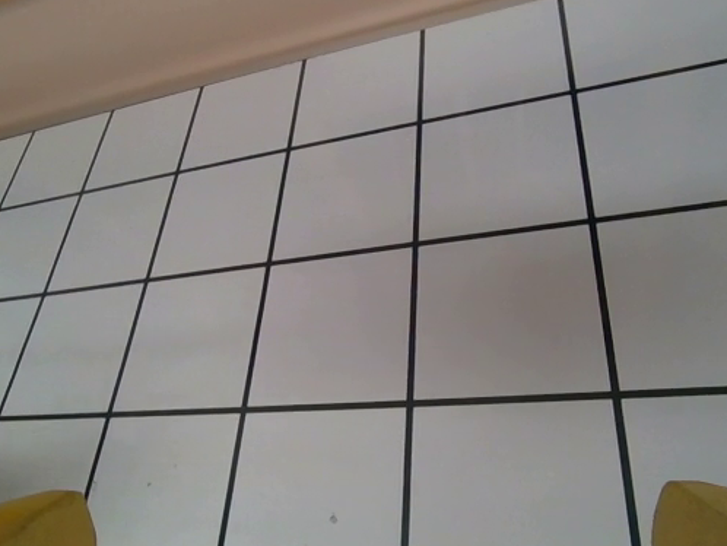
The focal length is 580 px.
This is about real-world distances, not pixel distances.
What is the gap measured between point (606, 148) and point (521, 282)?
0.099 m

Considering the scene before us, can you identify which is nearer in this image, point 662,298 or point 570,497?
point 570,497

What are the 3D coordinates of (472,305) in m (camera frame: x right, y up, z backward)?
(0.060, -0.018, -0.316)

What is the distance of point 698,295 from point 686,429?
68 mm

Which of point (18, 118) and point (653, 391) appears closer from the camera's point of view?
point (653, 391)

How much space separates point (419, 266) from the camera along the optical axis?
0.342m

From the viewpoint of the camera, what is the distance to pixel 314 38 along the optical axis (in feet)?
1.626

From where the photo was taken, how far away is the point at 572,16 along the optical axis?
0.405 meters

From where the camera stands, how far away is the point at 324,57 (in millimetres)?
477

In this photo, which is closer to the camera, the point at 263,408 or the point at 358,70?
the point at 263,408

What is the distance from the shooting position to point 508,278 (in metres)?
0.318

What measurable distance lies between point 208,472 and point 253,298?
111 mm

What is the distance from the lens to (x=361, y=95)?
437 mm

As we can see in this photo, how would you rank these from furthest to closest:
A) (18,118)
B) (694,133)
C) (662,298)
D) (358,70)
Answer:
(18,118) > (358,70) > (694,133) > (662,298)

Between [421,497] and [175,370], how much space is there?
7.04 inches

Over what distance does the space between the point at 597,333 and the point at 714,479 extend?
0.081 m

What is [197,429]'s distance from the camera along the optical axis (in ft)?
1.097

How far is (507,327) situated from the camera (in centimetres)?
30.3

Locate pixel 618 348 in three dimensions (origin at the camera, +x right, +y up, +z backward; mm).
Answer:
(124, -37, -278)

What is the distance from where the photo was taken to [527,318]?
302mm

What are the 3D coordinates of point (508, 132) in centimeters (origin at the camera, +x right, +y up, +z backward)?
(9.2, 8.9, -37.2)

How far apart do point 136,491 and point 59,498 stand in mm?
275

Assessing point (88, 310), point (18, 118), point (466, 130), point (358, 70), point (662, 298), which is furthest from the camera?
point (18, 118)
